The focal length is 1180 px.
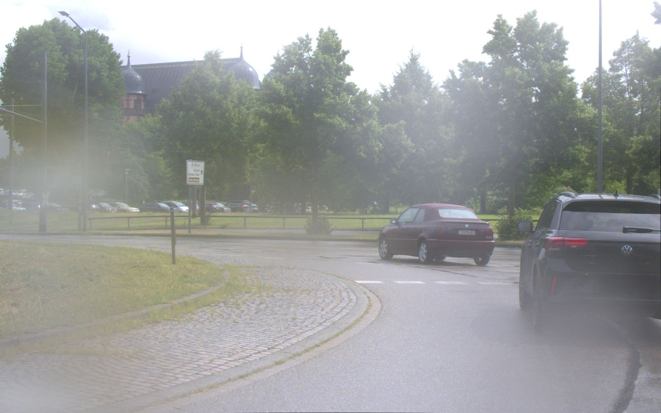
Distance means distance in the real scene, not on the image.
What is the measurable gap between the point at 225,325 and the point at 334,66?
134ft

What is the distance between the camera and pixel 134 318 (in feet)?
38.8

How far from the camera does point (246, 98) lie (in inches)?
2541

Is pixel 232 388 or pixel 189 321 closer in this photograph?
pixel 232 388

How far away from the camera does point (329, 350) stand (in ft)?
36.2

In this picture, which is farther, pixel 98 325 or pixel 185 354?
pixel 98 325

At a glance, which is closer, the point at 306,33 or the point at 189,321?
the point at 189,321

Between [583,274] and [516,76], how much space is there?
33700 millimetres

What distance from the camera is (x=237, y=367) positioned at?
9484mm

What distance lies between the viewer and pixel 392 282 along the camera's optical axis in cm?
1995

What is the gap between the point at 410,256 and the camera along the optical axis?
29248 mm

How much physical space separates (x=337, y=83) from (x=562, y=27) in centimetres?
1077

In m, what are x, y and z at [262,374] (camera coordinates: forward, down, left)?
(9.51, 1.38, 0.53)

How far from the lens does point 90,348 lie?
9.75 m

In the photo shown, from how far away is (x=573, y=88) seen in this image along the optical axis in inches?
1797

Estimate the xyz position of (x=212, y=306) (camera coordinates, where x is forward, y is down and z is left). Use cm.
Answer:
(1412, 124, 138)

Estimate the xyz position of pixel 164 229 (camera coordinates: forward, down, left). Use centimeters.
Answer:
(5441, 123, 756)

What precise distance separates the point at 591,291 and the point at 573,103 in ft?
111

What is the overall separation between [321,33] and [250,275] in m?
36.3

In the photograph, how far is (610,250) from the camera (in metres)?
12.1

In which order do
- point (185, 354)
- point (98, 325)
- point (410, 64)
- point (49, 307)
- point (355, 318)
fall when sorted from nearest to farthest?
point (185, 354), point (98, 325), point (49, 307), point (355, 318), point (410, 64)

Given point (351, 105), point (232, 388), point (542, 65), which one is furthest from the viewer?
point (351, 105)

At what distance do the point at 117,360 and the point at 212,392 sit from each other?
1.16 meters
